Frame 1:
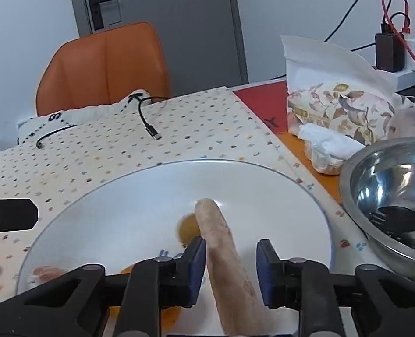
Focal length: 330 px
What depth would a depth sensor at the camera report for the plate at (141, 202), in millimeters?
274 mm.
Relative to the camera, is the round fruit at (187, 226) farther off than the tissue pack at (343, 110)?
No.
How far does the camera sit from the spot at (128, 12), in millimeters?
1557 mm.
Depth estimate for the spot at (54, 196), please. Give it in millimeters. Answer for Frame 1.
357 mm.
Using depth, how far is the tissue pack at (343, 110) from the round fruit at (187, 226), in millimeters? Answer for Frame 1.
194 mm.
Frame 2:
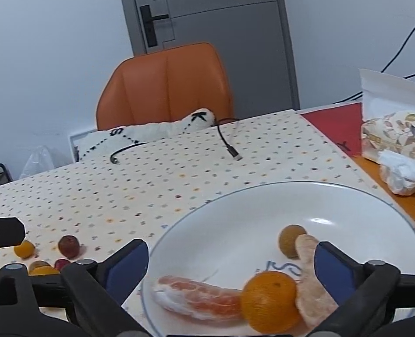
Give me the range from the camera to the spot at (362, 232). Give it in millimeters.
245 mm.
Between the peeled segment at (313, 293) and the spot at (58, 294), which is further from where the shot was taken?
The peeled segment at (313, 293).
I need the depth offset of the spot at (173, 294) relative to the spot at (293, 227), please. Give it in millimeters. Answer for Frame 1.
-115 mm.
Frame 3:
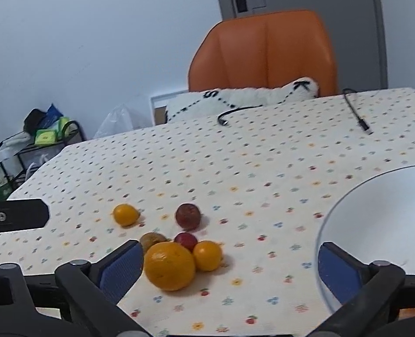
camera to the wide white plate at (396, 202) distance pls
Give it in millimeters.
234 mm.
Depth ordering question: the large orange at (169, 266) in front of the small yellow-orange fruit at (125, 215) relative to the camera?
Yes.
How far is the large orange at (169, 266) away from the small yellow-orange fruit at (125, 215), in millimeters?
122 mm.
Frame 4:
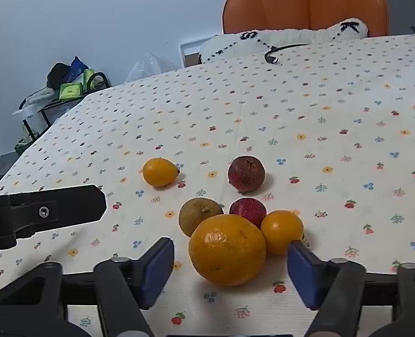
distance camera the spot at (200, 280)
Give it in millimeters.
179 mm.
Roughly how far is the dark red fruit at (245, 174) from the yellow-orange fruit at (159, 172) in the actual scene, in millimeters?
73 mm.
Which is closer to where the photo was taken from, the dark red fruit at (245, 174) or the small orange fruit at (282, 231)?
The small orange fruit.
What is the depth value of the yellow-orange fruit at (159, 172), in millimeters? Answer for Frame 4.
256 mm.
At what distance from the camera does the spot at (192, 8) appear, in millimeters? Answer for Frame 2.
1622 mm.
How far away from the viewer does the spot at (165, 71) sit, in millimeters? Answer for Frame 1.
853 mm.
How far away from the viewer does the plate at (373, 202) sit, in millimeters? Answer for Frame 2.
247 mm.
